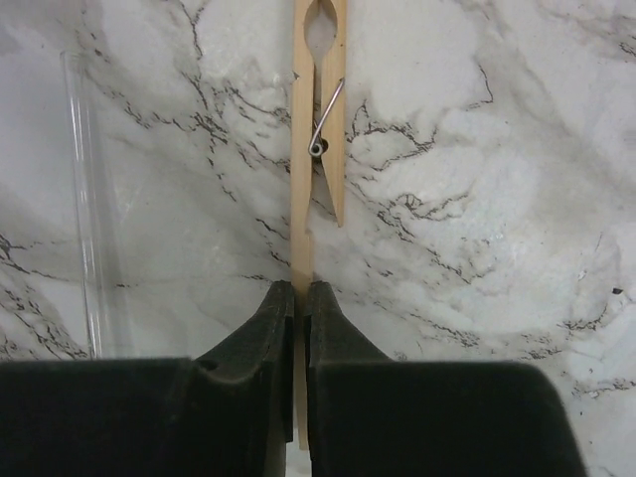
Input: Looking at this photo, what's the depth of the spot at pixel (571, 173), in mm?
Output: 149mm
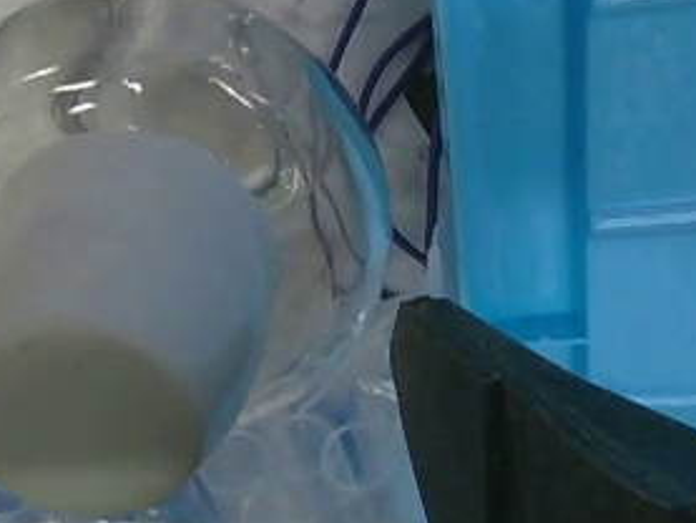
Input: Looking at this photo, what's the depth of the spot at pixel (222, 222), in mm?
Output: 127mm
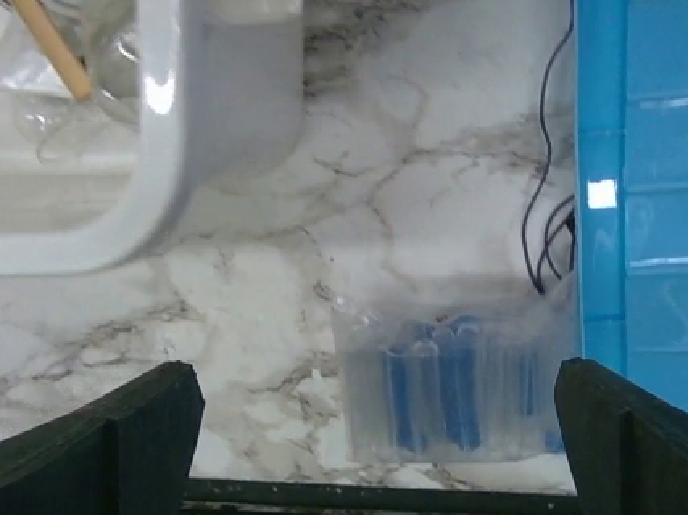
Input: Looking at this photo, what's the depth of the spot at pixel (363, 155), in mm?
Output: 345mm
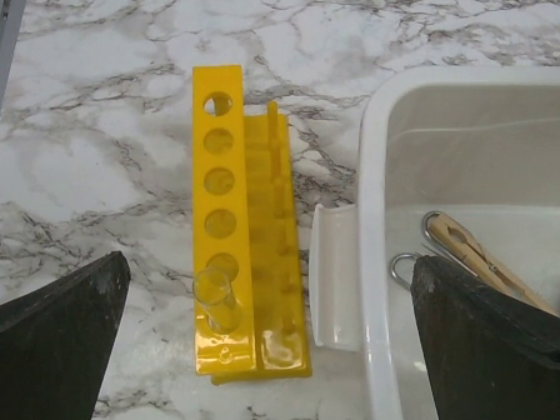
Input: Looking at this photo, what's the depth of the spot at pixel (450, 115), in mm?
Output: 299mm
